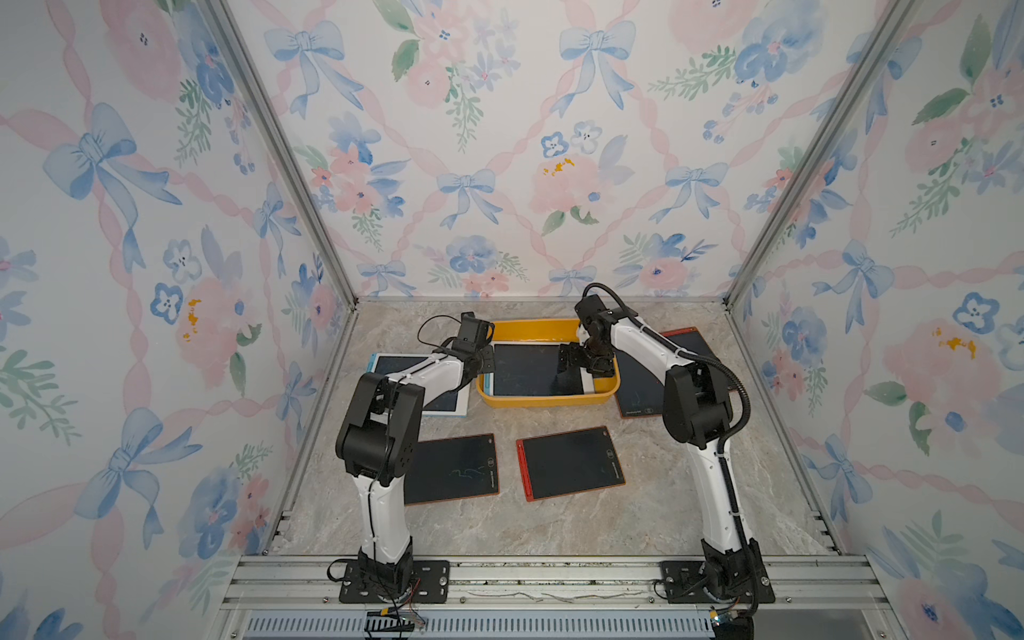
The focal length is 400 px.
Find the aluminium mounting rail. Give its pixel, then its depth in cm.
(479, 584), 76.8 cm
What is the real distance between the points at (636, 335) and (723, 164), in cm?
52.7
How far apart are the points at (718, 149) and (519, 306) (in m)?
0.641
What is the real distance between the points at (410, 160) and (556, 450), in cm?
75.9
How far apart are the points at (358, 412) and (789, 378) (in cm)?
101.9
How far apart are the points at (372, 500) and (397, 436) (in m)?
0.121
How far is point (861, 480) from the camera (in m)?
0.791
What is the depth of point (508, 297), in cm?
125.6
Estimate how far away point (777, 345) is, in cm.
105.8
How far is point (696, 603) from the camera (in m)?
0.737
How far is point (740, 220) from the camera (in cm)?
105.7
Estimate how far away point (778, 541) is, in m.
0.809
